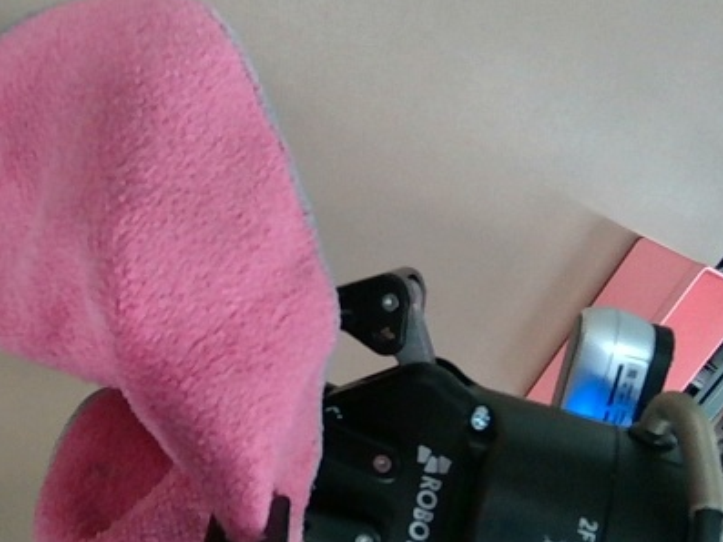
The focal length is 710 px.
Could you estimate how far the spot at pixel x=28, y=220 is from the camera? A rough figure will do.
14 centimeters

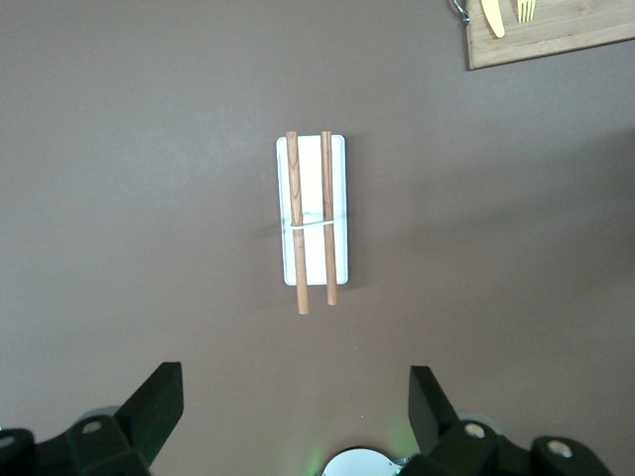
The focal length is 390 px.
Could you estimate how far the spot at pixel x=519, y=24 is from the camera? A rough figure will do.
54 centimeters

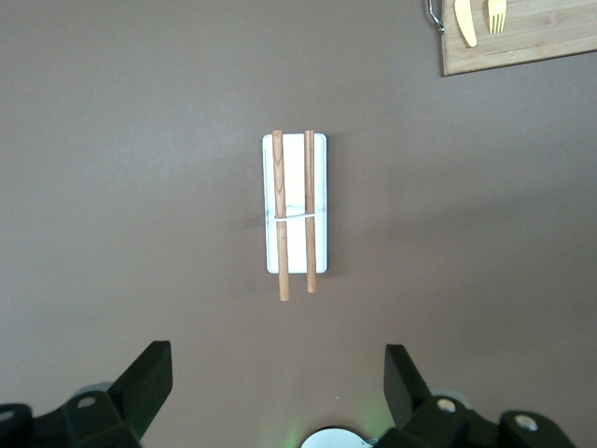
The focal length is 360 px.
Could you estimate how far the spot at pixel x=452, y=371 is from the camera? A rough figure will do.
68 centimeters

